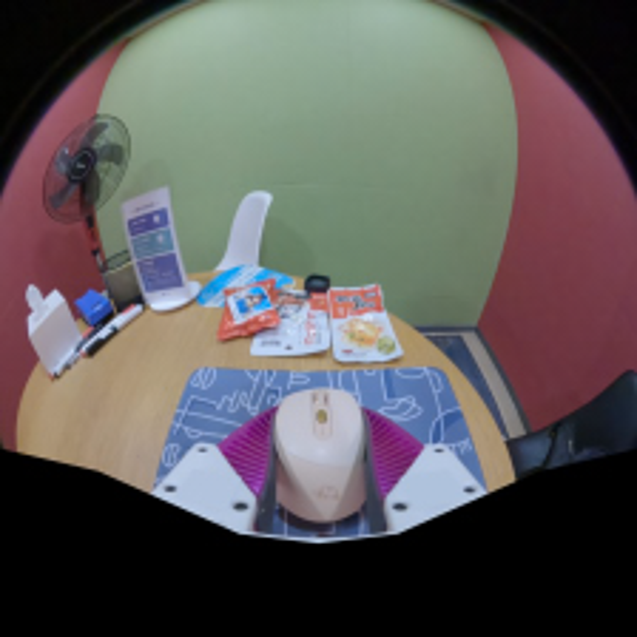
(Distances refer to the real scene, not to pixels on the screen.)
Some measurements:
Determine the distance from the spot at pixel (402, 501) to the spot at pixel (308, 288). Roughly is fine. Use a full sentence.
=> Measured point to point, the spot at pixel (402, 501) and the spot at pixel (308, 288) are 0.36 metres apart.
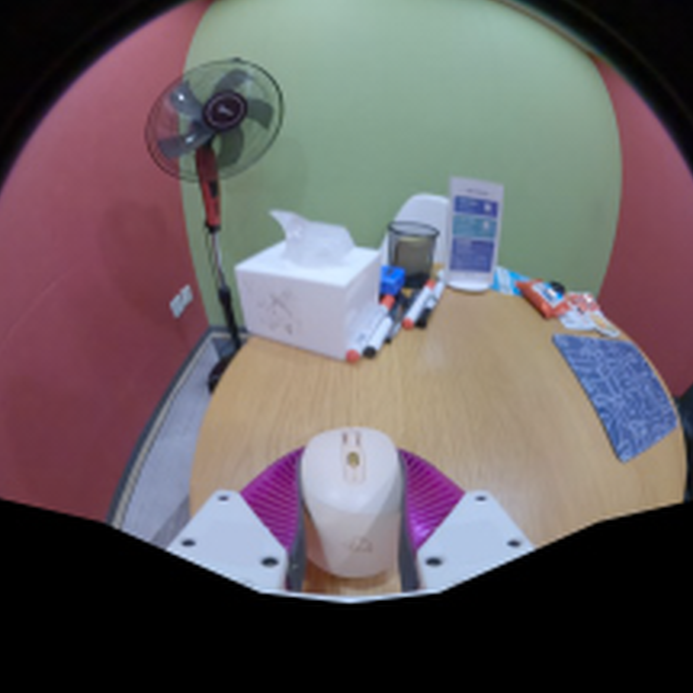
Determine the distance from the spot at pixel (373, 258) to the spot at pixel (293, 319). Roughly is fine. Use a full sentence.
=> Measured point to point, the spot at pixel (373, 258) and the spot at pixel (293, 319) are 0.12 metres apart.
